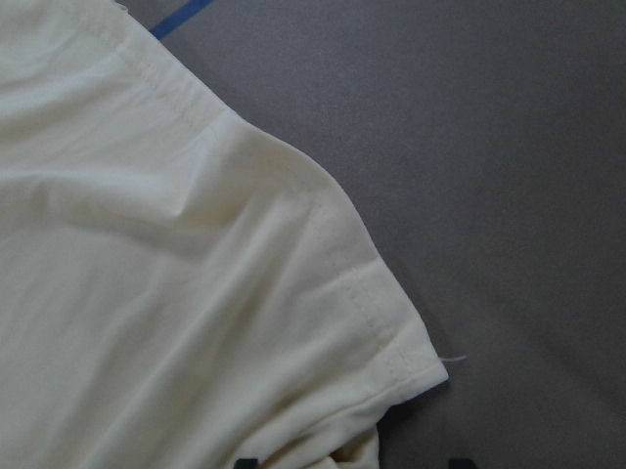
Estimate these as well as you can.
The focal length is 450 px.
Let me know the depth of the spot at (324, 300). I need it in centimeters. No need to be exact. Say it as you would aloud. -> eighteen centimetres
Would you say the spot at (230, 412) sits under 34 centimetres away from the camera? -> yes
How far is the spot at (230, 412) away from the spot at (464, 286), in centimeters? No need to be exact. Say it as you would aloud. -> ten centimetres
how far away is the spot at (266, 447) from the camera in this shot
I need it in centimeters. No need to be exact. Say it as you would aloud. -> sixteen centimetres
